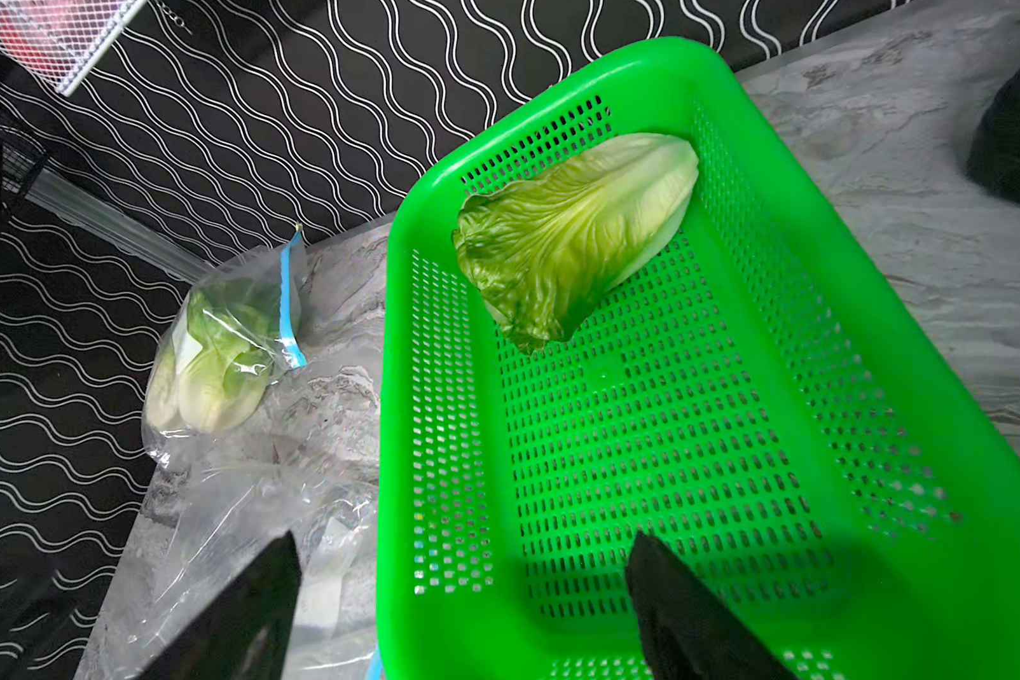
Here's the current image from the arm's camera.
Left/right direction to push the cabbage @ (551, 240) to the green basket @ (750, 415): right.
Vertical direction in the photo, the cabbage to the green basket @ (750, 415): down.
